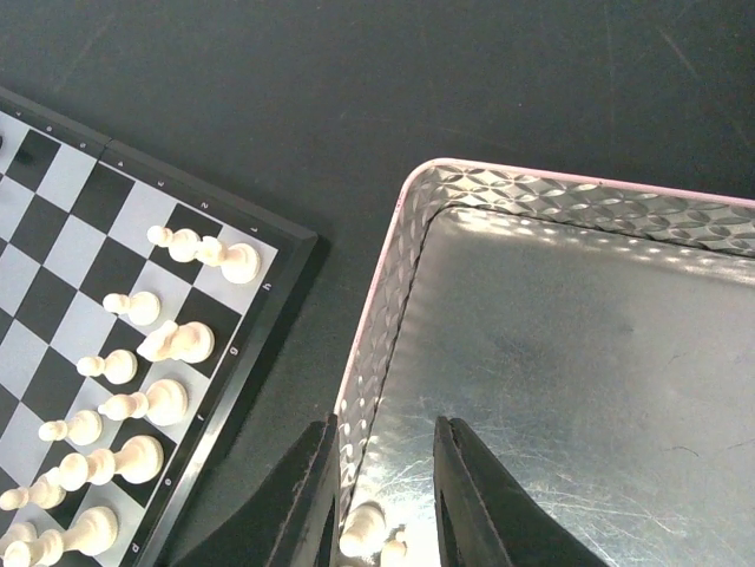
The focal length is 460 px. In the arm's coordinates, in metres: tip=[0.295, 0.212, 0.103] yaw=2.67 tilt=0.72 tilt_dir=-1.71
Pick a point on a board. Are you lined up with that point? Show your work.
Board: at (83, 197)
Going straight down, the gripper lands at: (450, 418)
Error right in the picture ≈ -0.190 m
Error up in the picture ≈ 0.111 m
Picture right, in the arm's axes = (cos(yaw), sin(yaw)) = (cos(2.67), sin(2.67)) = (-0.891, 0.454)
Picture up, in the arm's axes = (-sin(yaw), cos(yaw)) = (-0.454, -0.891)
Move = error right × picture right + error up × picture up = -0.190 × (-0.891, 0.454) + 0.111 × (-0.454, -0.891) = (0.119, -0.185) m
Target = tip + move = (0.295, 0.212) + (0.119, -0.185) = (0.414, 0.027) m
Length of the move = √(0.119² + (-0.185)²) = 0.220 m
Lined up (within 0.02 m)? 0.220 ≥ 0.02, so no
